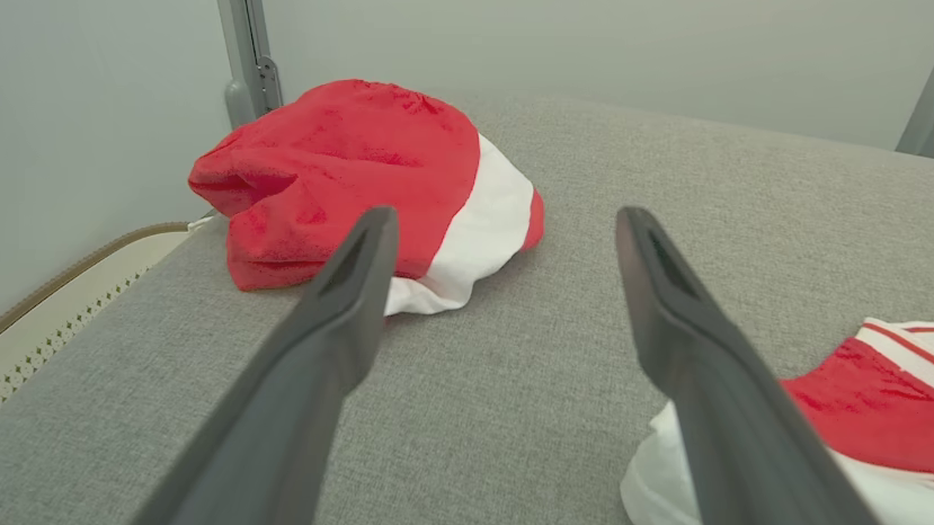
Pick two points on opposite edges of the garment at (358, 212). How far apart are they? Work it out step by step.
True size ≈ 18.2 cm
Edges: (233, 278), (491, 142)
Size in pixels = sqrt((491 - 233)^2 + (278 - 142)^2) = 292 px
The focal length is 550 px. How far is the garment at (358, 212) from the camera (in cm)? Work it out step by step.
Distance = focal length * true size / size in pixels = 550 * 18.2 / 292 = 34.3 cm
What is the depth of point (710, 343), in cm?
7.5
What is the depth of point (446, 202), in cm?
29.5
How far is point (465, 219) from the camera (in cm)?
28.0
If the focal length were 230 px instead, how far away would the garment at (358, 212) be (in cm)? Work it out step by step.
Distance = focal length * true size / size in pixels = 230 * 18.2 / 292 = 14.3 cm
